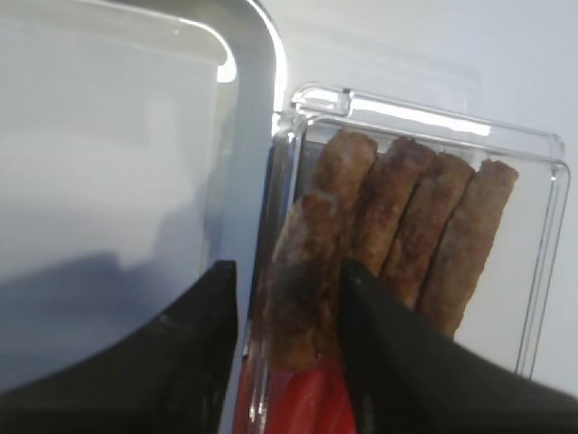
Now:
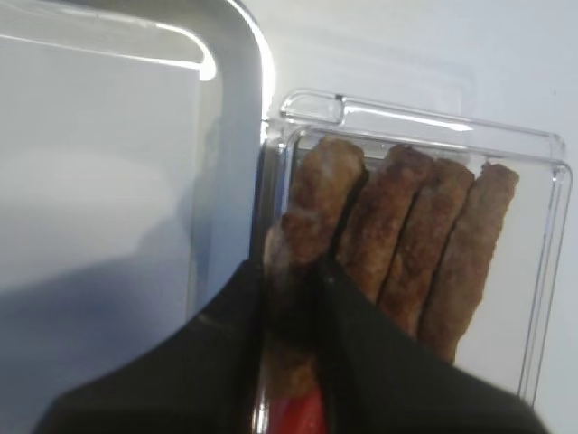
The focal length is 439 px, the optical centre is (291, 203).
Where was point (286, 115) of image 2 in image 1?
[296, 106]
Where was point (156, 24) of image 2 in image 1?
[180, 19]
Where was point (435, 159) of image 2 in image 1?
[437, 152]
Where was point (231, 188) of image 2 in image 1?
[244, 175]
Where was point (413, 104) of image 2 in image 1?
[418, 101]
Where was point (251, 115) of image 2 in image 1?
[263, 106]
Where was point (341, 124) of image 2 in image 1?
[348, 116]
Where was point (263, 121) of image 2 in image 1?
[274, 112]
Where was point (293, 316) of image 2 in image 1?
[299, 290]
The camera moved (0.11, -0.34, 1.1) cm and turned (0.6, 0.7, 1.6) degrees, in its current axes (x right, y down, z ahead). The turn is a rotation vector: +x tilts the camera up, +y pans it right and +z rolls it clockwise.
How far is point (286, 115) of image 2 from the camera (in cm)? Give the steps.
Same point in image 1: (296, 106)
Lens distortion: small
Without the rotation = (296, 106) rotated by (-0.6, -0.7, -1.6) degrees = (288, 111)
Disparity in y = 111 − 115 = -4 px, too small to triangulate
Depth ≈ 18.5 cm
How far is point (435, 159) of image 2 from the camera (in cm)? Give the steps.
Same point in image 1: (437, 152)
Lens distortion: small
Without the rotation = (437, 152) rotated by (-0.6, -0.7, -1.6) degrees = (429, 153)
Disparity in x = 429 − 435 = -6 px, too small to triangulate
Depth ≈ 16.2 cm
